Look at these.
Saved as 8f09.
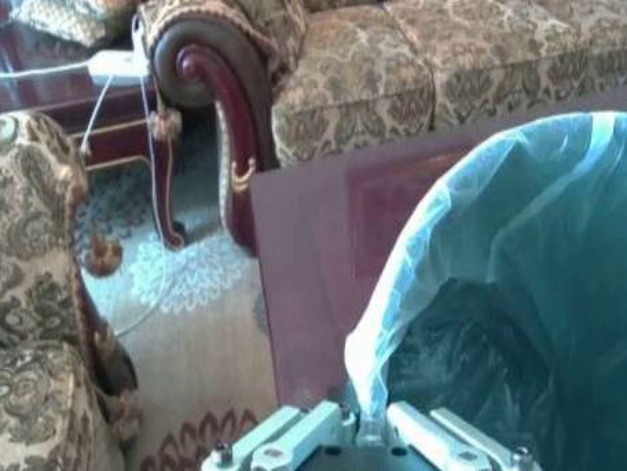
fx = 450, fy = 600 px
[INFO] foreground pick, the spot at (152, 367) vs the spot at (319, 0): spot at (152, 367)
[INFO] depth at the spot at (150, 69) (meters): 1.3
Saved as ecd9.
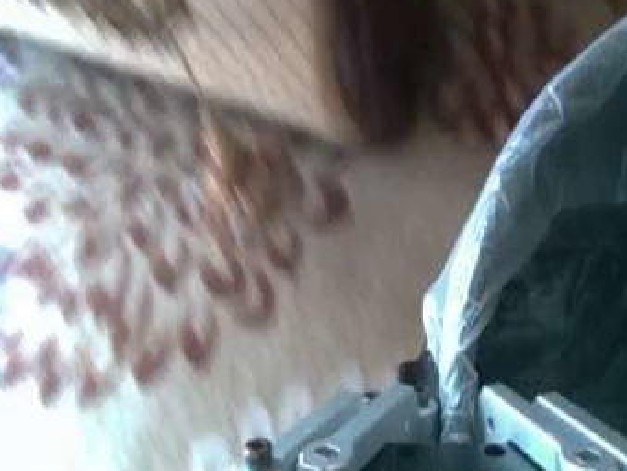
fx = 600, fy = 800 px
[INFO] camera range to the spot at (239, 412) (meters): 0.6
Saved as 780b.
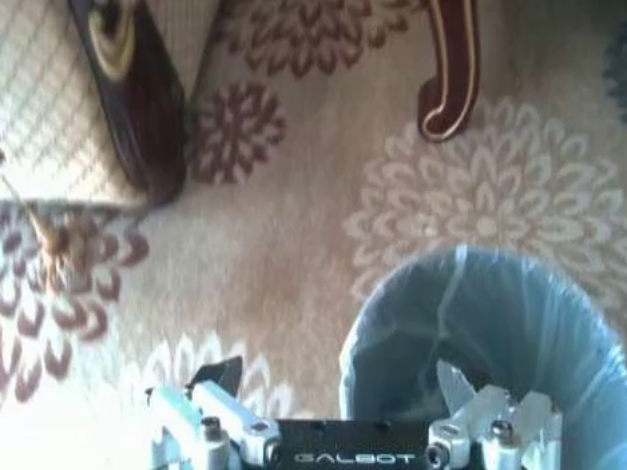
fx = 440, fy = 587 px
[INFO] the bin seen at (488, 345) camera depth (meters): 0.5
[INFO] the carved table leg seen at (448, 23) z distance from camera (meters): 0.6
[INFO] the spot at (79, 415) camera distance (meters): 0.7
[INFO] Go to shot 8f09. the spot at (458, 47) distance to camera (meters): 1.5
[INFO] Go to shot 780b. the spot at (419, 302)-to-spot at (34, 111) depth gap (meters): 0.2
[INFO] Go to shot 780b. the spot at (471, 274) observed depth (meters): 0.4
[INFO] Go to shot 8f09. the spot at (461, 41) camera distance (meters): 1.5
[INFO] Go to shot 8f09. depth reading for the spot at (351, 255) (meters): 0.8
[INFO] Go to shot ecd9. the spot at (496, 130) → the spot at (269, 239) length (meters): 0.3
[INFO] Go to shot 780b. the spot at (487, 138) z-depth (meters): 0.8
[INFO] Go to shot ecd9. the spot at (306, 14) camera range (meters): 0.6
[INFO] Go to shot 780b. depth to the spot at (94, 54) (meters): 0.6
